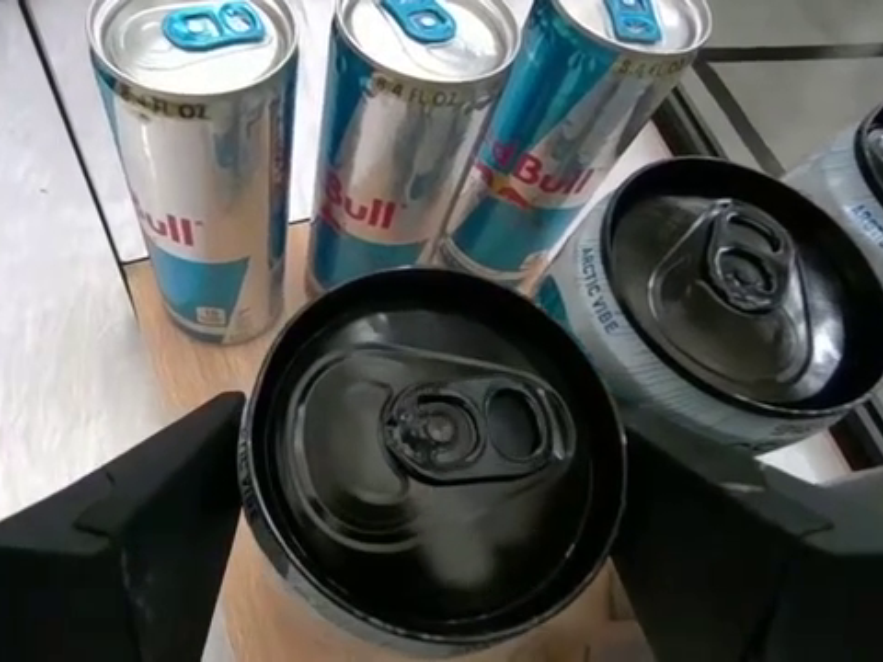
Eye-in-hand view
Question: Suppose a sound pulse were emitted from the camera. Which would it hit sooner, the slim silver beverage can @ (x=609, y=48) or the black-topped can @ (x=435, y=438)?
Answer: The black-topped can

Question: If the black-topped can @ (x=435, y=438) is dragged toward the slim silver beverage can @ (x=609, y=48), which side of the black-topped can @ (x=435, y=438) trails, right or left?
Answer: Left

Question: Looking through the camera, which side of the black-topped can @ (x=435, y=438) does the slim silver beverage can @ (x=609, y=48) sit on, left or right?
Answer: Right

